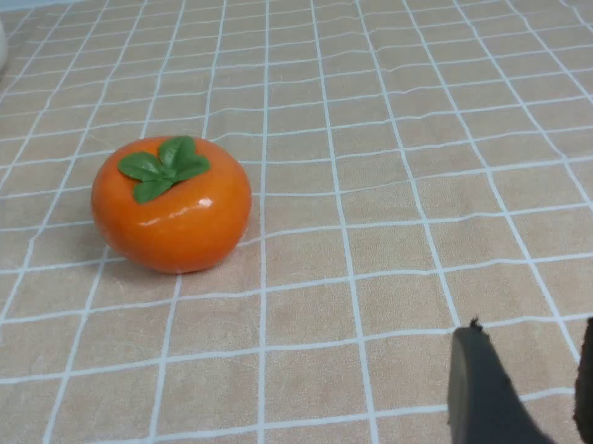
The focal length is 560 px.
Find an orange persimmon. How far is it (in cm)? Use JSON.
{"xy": [172, 206], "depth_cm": 28.0}
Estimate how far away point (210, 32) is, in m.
0.567
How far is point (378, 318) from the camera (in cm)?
27.9
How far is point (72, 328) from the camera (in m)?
0.296
